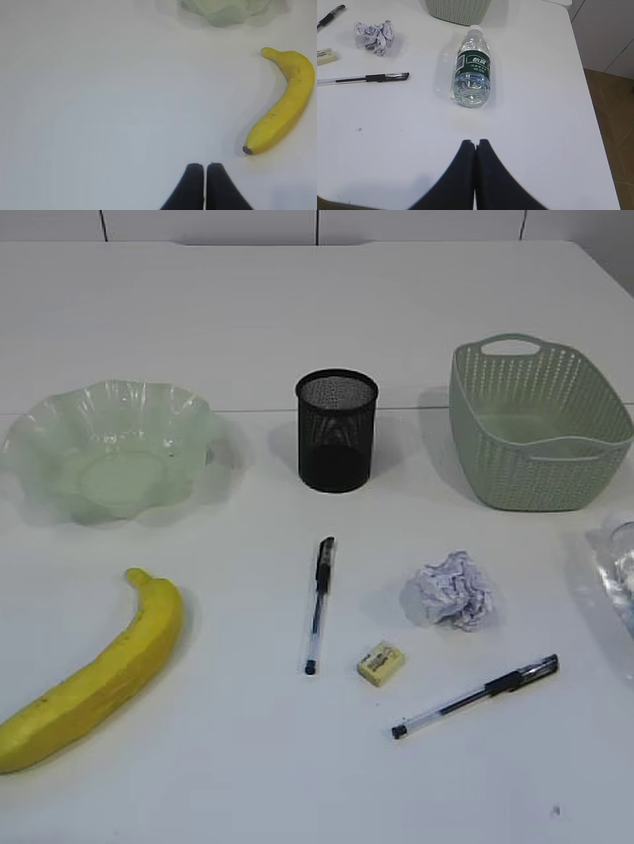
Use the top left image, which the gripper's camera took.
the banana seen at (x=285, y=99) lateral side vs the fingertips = Right
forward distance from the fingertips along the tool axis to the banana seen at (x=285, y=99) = 26.5 cm
